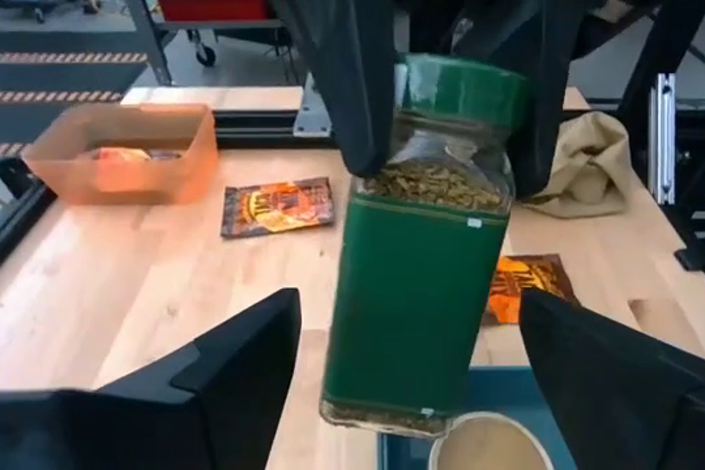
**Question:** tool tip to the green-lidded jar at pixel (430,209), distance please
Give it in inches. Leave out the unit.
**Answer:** 1.1

